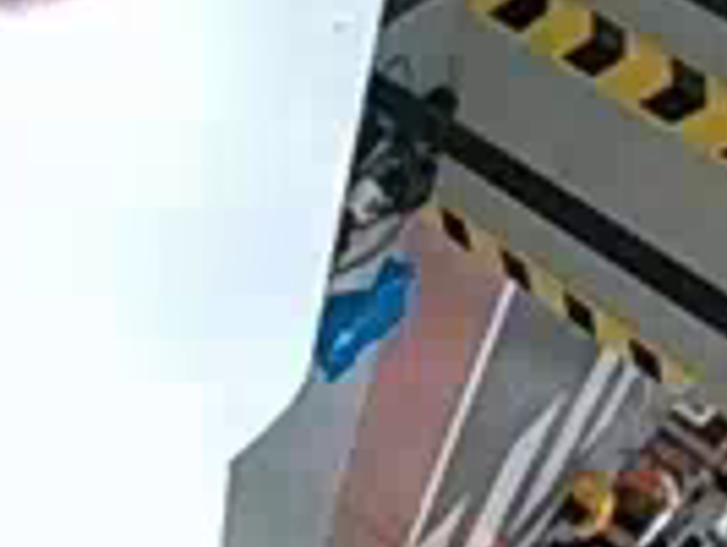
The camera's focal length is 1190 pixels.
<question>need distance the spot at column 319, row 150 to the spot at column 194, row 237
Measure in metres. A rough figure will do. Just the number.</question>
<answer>0.1</answer>
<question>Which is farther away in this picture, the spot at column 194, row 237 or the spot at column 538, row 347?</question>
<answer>spot at column 538, row 347</answer>
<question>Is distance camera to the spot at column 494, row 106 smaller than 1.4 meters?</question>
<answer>No</answer>
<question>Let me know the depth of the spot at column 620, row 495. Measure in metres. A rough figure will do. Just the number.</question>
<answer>10.3</answer>
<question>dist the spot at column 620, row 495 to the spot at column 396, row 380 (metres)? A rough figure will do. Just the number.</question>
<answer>6.9</answer>
